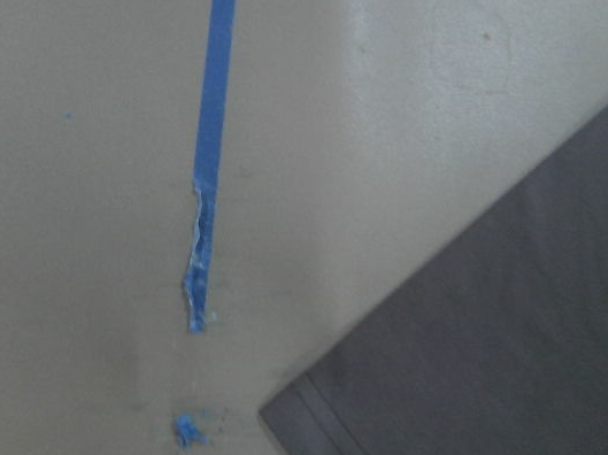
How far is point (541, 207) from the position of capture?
0.234 metres

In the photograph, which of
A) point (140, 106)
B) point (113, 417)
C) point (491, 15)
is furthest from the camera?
point (491, 15)

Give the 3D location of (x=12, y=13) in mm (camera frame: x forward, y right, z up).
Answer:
(219, -119, 88)

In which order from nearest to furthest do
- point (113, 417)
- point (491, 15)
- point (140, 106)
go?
1. point (113, 417)
2. point (140, 106)
3. point (491, 15)

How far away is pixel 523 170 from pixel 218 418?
16.5 centimetres

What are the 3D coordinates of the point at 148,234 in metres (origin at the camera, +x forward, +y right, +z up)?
(0.211, -0.061, -0.003)

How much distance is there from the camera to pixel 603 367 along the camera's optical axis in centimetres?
22.4

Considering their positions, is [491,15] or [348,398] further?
[491,15]

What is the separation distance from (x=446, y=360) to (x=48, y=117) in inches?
7.35

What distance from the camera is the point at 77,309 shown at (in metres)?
0.203

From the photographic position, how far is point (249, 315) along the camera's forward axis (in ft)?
0.691

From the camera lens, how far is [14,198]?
207 mm

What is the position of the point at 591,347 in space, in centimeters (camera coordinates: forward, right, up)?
(22.5, 12.2, -5.1)

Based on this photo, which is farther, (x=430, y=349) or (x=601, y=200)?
(x=601, y=200)

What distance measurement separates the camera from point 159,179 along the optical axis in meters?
0.215

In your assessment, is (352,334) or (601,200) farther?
(601,200)

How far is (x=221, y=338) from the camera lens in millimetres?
208

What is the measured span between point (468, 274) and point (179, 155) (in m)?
0.129

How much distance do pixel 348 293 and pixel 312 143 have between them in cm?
6.5

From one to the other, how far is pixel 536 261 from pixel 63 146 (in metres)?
0.201

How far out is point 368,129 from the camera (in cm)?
23.0

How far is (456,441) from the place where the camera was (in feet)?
0.696

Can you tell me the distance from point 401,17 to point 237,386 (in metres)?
0.174
